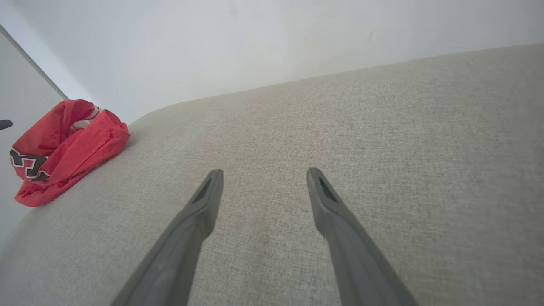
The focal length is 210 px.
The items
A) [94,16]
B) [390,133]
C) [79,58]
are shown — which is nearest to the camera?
[390,133]

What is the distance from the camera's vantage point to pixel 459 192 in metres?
0.116

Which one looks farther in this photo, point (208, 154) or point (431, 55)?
point (431, 55)

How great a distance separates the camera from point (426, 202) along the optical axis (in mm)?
118

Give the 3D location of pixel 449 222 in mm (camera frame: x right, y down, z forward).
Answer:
(94, 28, 107)

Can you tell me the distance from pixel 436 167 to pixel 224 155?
0.602 ft

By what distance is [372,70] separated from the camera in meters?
0.275

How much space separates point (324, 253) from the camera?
0.120m

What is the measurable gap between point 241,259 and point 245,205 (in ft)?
0.140

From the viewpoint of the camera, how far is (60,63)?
85.7cm

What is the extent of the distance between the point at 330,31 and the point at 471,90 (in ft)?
1.132

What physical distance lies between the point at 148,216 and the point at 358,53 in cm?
48.7

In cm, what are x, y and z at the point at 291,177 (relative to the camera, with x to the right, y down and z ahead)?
(1.5, 0.6, 16.9)

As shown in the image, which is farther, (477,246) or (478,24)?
(478,24)

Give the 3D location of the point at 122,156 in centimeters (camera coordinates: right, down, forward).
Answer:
(-24.7, -2.1, 33.5)

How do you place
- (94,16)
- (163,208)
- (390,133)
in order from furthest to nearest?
(94,16) → (163,208) → (390,133)

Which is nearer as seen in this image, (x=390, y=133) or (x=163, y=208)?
(x=390, y=133)

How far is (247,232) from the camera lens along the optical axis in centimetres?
14.7

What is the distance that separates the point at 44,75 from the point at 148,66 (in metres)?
0.563

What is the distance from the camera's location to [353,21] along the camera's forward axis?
40.6cm

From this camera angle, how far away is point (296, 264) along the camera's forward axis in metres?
0.121

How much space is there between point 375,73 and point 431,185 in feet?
0.654

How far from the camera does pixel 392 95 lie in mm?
207
